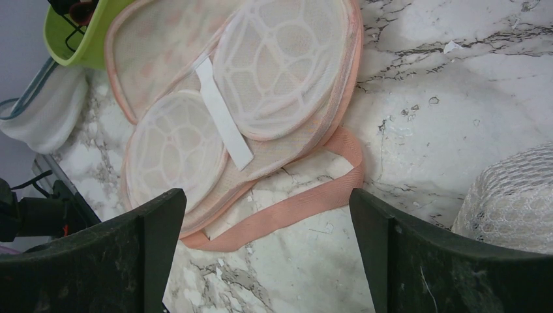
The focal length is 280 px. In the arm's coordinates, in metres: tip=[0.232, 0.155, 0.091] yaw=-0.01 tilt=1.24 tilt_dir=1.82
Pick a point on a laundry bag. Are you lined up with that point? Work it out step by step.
Laundry bag: pixel (233, 70)
Spot straight below the gripper: (331, 206)
Offset right in the image ≈ -0.088 m
Offset up in the image ≈ 0.140 m
Image right, in the arm's axes = (cos(yaw), sin(yaw)) = (cos(-0.01), sin(-0.01)) = (1.000, -0.010)
Image up, in the arm's axes = (-sin(yaw), cos(yaw)) = (0.010, 1.000)
Move = offset right * image right + offset up * image up = -0.088 * (1.000, -0.010) + 0.140 * (0.010, 1.000) = (-0.087, 0.141) m
Goal = tip + move = (0.232, 0.155) + (-0.087, 0.141) = (0.145, 0.296) m
Length of the move = sqrt((-0.087)^2 + 0.141^2) = 0.166 m
Lined up (within 0.02 m)? 0.166 >= 0.02, so no
